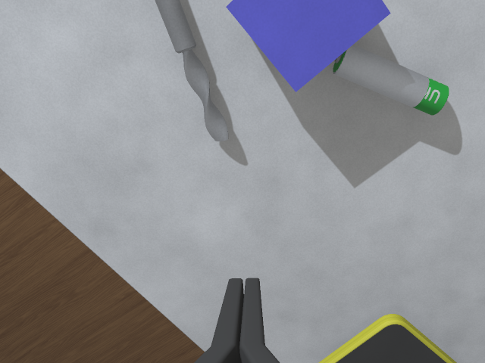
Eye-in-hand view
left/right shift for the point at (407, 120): 7 centimeters right
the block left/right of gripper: right
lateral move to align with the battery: 6 centimeters right
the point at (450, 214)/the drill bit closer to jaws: the drill bit
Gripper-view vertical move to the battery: up
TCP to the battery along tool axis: 8 centimeters
